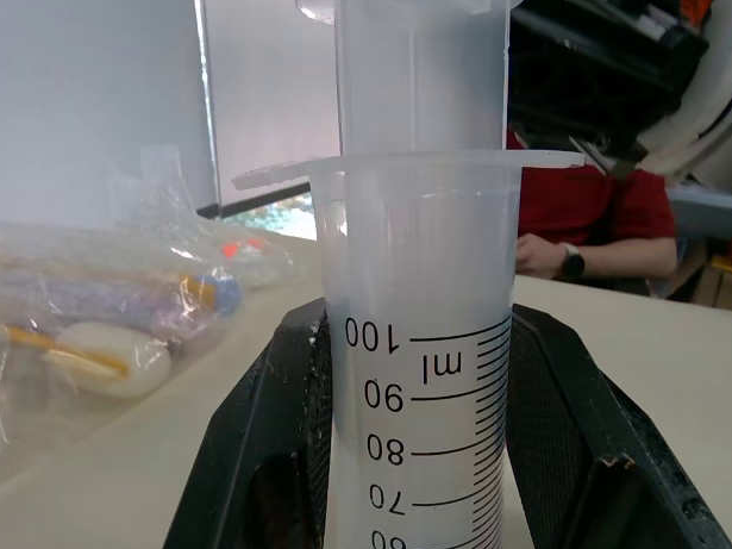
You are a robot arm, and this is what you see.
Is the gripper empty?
No
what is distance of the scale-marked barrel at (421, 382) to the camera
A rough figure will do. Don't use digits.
eight centimetres
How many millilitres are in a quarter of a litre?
250 millilitres
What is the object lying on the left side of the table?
A clear plastic bag with items inside
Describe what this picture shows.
A black gripper holds a translucent plastic piece with an upside-down millilitre scale above a pale table, with a clear plastic bag of items to the left and a person in red in the background.
